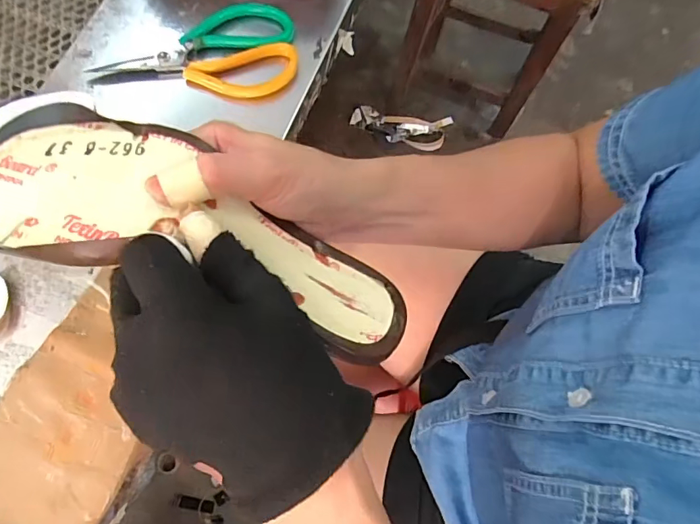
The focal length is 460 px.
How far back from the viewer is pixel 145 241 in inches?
6.68

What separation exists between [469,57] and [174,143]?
1.223 meters

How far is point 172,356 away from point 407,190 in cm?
17.2

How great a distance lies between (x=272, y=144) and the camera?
231mm

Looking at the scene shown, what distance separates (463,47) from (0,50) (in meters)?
1.102

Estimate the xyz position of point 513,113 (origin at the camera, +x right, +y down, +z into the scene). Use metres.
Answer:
(0.372, -0.344, 1.124)

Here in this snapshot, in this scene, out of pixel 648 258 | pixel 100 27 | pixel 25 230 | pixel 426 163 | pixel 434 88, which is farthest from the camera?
pixel 434 88

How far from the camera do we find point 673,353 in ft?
0.673

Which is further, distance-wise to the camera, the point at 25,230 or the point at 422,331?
the point at 422,331

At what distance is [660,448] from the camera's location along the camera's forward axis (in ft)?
0.648

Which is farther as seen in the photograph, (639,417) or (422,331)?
(422,331)

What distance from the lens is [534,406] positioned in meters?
0.255

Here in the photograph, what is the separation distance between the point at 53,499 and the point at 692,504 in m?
0.349

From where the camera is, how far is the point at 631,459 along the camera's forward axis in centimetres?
20.1

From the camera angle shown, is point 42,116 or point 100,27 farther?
point 100,27

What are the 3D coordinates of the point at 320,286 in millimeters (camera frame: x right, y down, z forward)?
(-17, 13, 243)

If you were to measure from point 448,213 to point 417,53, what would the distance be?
968 millimetres

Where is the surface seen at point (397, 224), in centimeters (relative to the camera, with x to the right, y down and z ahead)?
(2.7, -2.3, 28.5)

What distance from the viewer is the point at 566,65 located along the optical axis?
4.333ft

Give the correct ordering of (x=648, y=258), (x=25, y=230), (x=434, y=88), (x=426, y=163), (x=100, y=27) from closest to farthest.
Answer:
(x=25, y=230) < (x=648, y=258) < (x=426, y=163) < (x=100, y=27) < (x=434, y=88)

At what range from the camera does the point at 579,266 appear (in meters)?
0.255

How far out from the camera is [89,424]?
305 millimetres

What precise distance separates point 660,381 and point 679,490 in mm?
42
